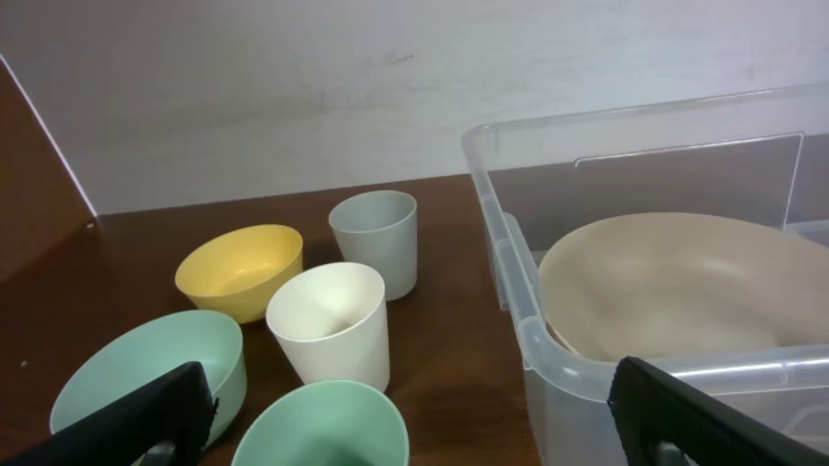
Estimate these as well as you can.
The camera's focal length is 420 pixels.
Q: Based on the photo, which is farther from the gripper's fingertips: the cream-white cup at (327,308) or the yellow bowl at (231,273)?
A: The yellow bowl
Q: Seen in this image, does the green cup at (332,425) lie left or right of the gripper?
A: Left
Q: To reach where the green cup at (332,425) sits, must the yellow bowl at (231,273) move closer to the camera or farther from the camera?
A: Closer
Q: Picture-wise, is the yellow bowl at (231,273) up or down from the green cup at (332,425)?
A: Up
